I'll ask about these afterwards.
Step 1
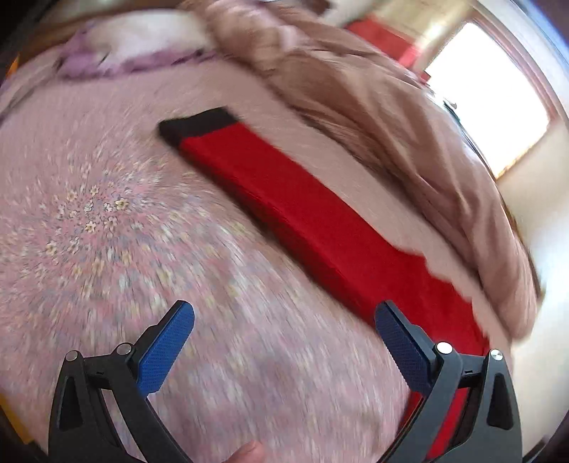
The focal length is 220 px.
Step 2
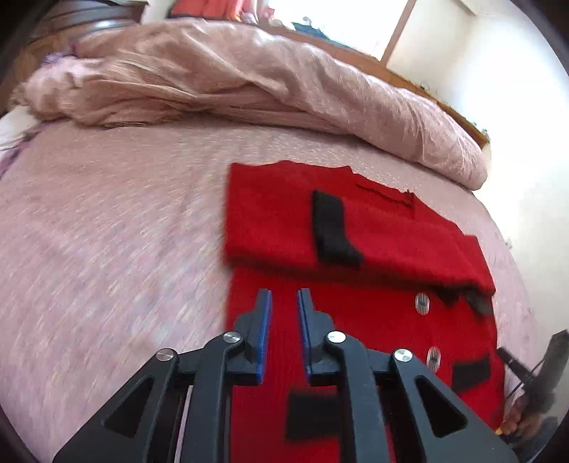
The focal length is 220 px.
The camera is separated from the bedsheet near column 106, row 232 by 0.173 metres.
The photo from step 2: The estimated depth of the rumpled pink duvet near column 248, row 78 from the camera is 0.296 metres.
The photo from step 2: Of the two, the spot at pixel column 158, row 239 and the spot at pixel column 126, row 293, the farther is the spot at pixel column 158, row 239.
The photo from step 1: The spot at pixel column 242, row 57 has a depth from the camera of 0.379 metres.
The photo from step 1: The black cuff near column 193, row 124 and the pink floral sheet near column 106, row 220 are 0.119 metres apart.
